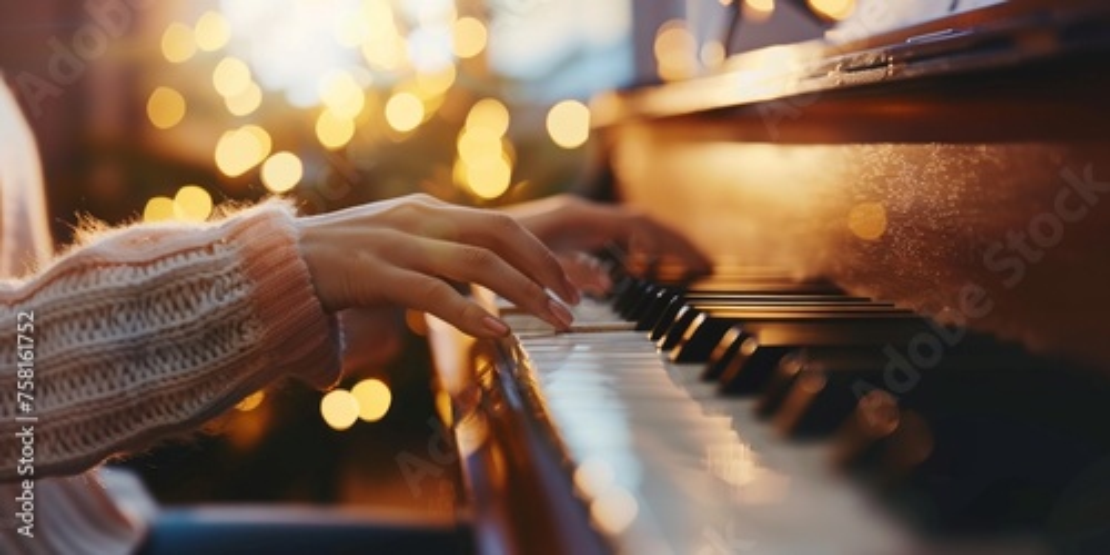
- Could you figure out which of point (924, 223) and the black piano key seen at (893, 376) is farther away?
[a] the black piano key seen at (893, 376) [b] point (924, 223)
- [b]
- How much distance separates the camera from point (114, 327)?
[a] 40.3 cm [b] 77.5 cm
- [b]
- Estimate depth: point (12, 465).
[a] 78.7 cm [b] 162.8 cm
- [a]
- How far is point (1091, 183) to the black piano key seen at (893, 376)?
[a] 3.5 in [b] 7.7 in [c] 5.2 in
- [a]
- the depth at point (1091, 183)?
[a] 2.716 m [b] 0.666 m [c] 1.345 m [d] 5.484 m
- [b]
